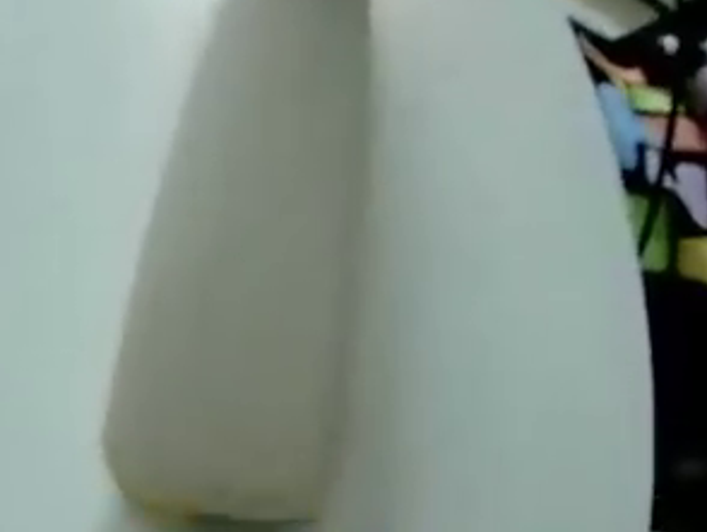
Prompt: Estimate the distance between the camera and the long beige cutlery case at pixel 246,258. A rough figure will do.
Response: Seen from the camera, the long beige cutlery case at pixel 246,258 lies at a depth of 121mm.

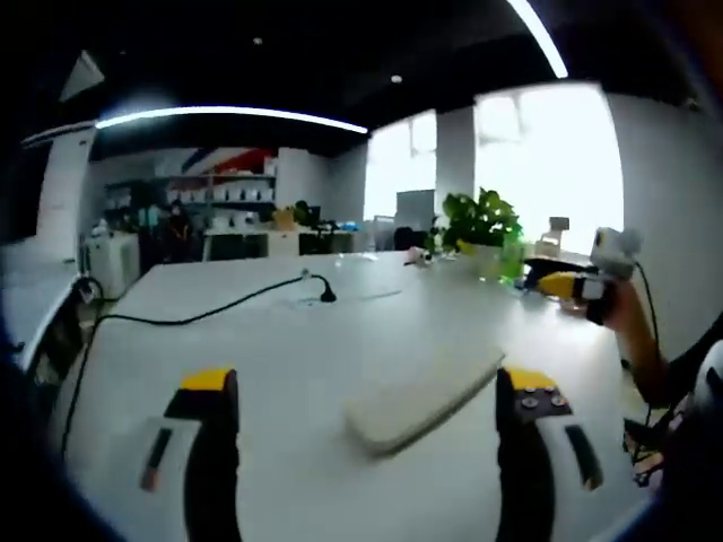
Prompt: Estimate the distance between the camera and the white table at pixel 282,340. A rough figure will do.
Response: Seen from the camera, the white table at pixel 282,340 lies at a depth of 334mm.

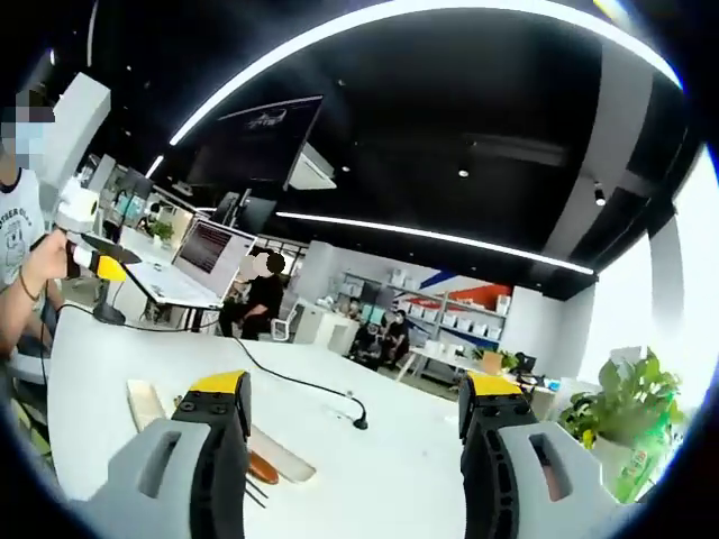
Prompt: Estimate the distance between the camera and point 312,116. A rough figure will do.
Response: Seen from the camera, point 312,116 lies at a depth of 603mm.

